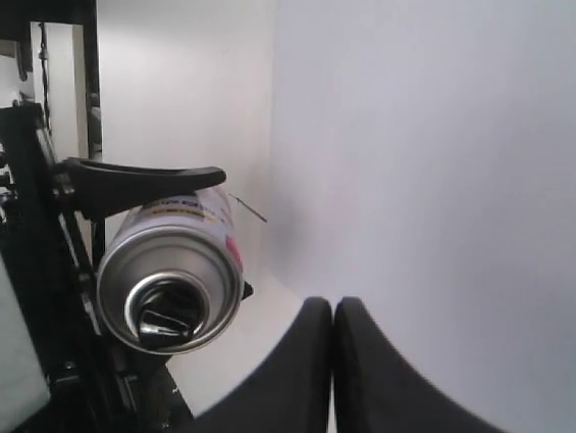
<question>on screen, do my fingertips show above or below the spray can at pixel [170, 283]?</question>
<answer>below</answer>
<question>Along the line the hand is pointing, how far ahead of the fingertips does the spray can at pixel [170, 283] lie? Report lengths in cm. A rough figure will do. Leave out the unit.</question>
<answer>8</answer>
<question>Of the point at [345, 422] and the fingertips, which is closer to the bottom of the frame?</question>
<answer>the point at [345, 422]</answer>
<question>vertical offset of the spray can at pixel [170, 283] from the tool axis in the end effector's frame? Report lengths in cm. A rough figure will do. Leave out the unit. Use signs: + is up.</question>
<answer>-2</answer>
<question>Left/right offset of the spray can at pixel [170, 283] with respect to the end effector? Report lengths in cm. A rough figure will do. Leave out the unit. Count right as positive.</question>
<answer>-6</answer>
